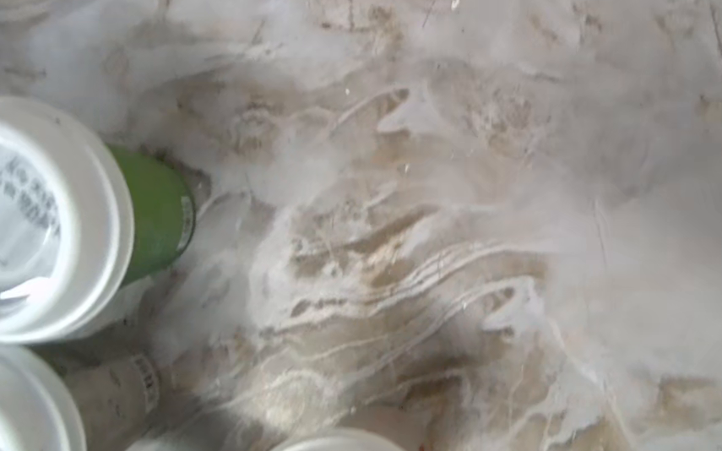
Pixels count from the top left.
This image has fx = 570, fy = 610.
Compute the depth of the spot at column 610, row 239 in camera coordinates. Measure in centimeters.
23.3 centimeters.
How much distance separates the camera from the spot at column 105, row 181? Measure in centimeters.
20.8 centimeters.
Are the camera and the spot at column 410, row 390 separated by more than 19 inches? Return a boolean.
False
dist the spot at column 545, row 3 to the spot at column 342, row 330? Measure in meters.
0.162 meters.
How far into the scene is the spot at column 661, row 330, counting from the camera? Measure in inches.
9.0 inches.
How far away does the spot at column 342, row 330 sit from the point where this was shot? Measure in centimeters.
26.5 centimeters.
